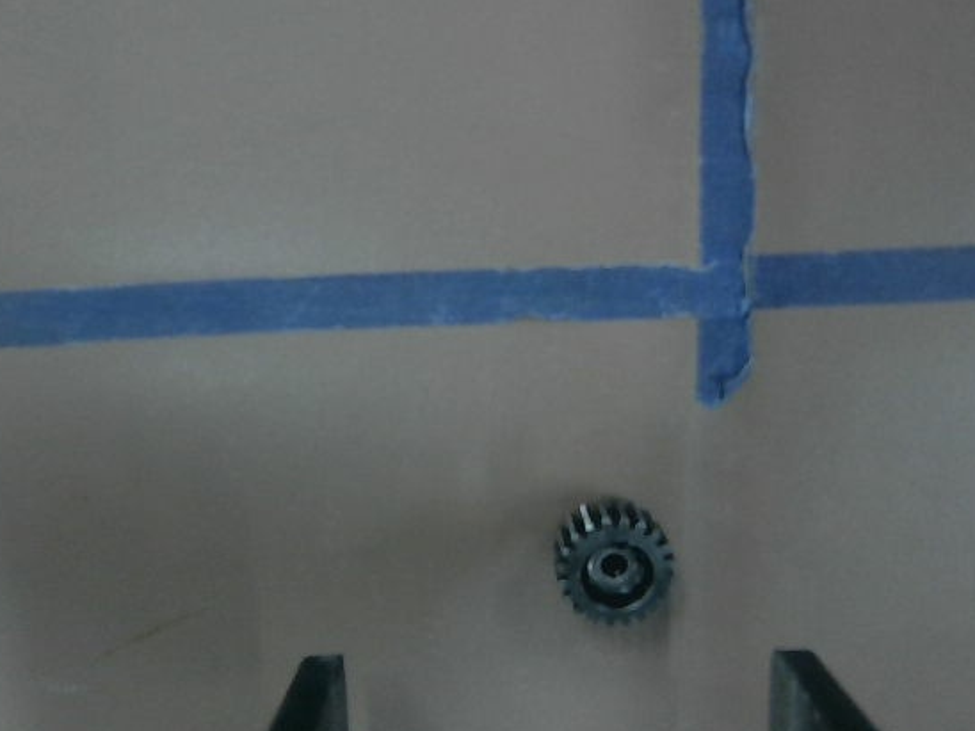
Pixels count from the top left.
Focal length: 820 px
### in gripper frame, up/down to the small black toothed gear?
Go 2.7 cm up.

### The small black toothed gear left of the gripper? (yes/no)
no

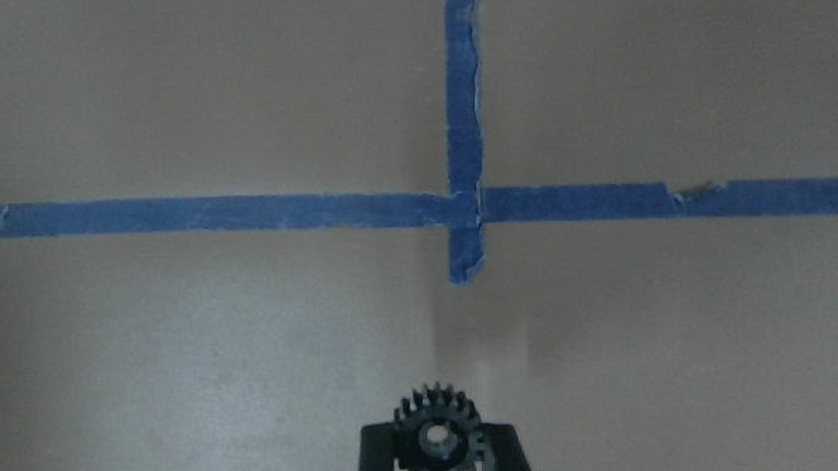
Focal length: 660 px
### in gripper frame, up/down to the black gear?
Go 0.9 cm up.

